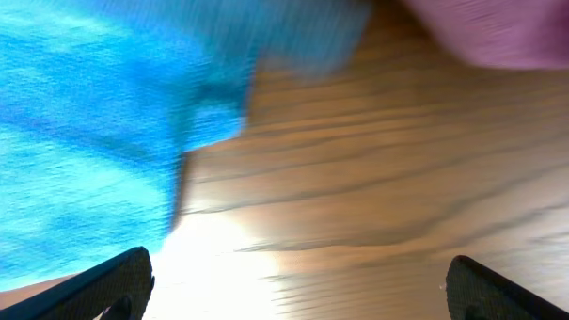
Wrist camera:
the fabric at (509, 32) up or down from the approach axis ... Up.
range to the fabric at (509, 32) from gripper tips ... 117 millimeters.
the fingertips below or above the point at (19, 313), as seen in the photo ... Above.
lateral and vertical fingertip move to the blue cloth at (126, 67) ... Left: 80 millimeters / up: 54 millimeters.
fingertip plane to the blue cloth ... 74 millimeters.
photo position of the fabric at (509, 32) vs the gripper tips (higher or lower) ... Higher.
